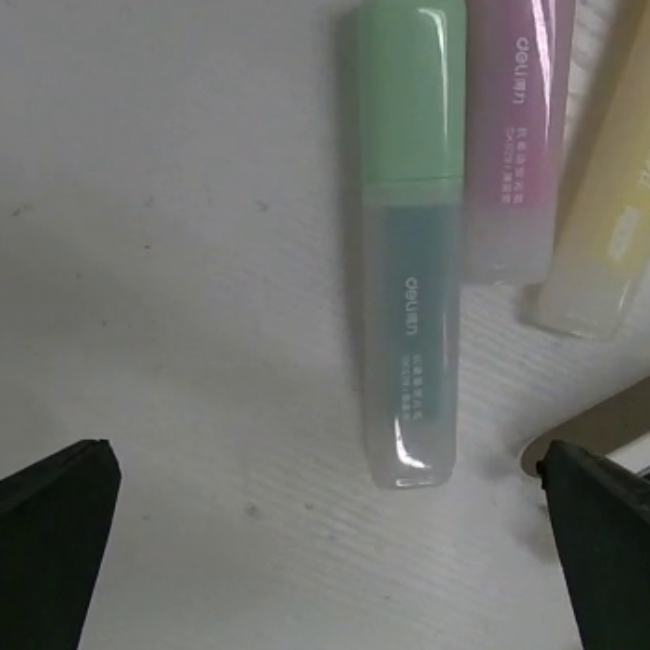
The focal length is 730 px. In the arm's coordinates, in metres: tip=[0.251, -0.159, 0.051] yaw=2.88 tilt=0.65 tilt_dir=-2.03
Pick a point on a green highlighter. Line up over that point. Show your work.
Green highlighter: at (412, 25)
Spot straight below the gripper: (311, 398)
Gap right in the picture ~ 0.023 m
Gap up in the picture ~ 0.087 m
Picture right, in the arm's axes = (cos(yaw), sin(yaw)) = (cos(2.88), sin(2.88)) = (-0.966, 0.259)
Picture up, in the arm's axes = (-sin(yaw), cos(yaw)) = (-0.259, -0.966)
Move = gap right * picture right + gap up * picture up = 0.023 * (-0.966, 0.259) + 0.087 * (-0.259, -0.966) = (-0.045, -0.078) m
New position = tip + move = (0.251, -0.159) + (-0.045, -0.078) = (0.206, -0.237) m
Length of the move = sqrt((-0.045)**2 + (-0.078)**2) = 0.090 m
Lined up before moving (within 0.02 m)? 0.090 >= 0.02, so no
